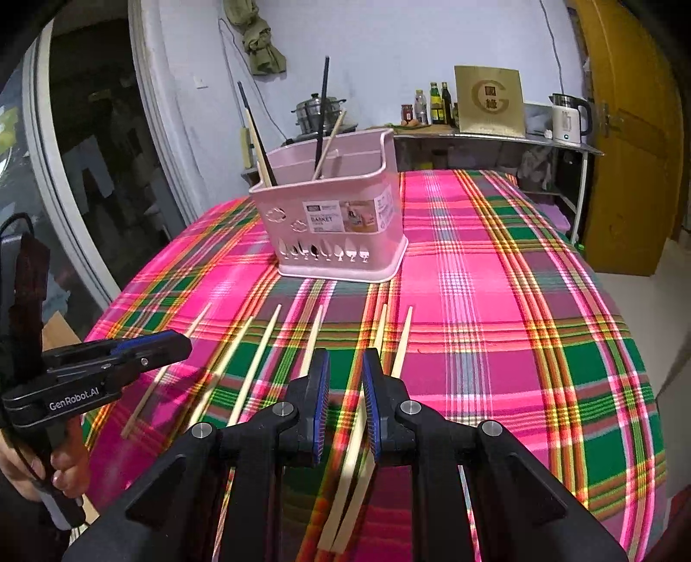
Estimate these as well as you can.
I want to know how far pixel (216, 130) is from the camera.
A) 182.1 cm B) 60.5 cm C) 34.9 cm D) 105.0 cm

D

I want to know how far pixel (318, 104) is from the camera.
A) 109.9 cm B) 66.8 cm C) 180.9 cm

A

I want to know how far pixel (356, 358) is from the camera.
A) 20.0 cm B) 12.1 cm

A

